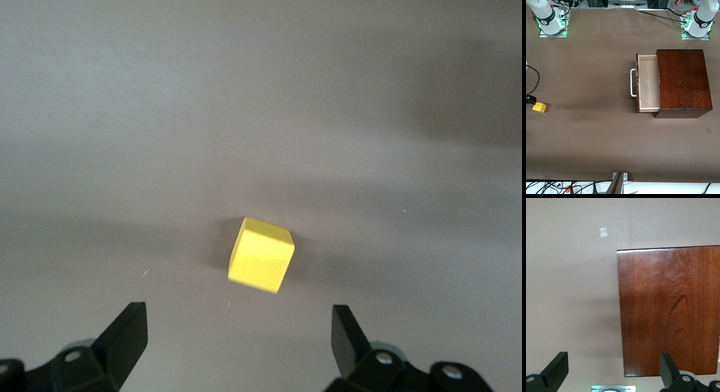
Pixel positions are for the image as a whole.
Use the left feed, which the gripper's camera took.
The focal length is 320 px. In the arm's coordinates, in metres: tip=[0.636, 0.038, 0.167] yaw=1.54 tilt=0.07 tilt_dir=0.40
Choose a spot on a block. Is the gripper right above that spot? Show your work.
Block: at (261, 255)
Going straight down, the gripper lands at: (245, 239)
Error right in the image: about 0.013 m
Error up in the image: about -0.016 m
Image right, in the arm's axes = (cos(yaw), sin(yaw)) = (cos(1.54), sin(1.54)) = (0.031, 1.000)
Image up, in the arm's axes = (-sin(yaw), cos(yaw)) = (-1.000, 0.031)
Move = error right * image right + error up * image up = 0.013 * (0.031, 1.000) + (-0.016) * (-1.000, 0.031) = (0.016, 0.013) m
Goal = tip + move = (0.636, 0.038) + (0.016, 0.013) = (0.652, 0.051) m
Distance to move = sqrt(0.016^2 + 0.013^2) = 0.021 m
Lined up (within 0.02 m)? 0.021 >= 0.02, so no
